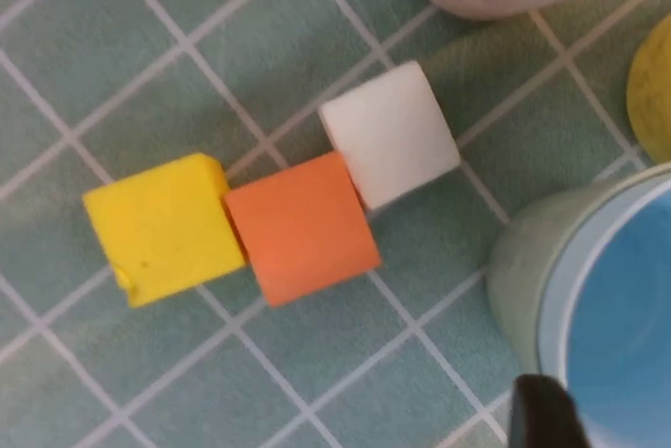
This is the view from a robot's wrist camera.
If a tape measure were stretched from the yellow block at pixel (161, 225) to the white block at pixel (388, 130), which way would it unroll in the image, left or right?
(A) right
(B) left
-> (A) right
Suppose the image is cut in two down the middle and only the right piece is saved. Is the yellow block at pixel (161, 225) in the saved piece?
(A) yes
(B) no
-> (B) no
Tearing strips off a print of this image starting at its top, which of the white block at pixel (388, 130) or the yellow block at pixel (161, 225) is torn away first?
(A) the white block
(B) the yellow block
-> (A) the white block
